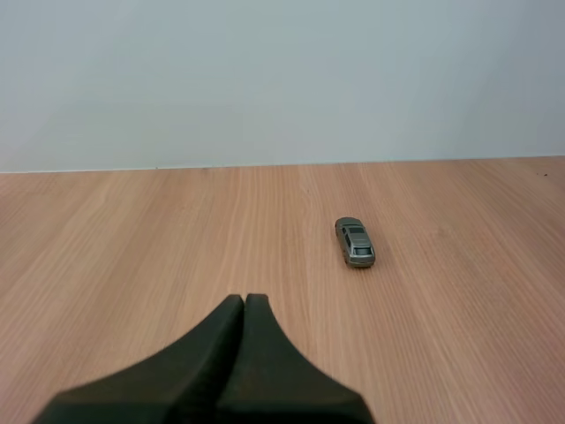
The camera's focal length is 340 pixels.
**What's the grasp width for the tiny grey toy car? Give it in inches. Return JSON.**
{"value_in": 1.0}

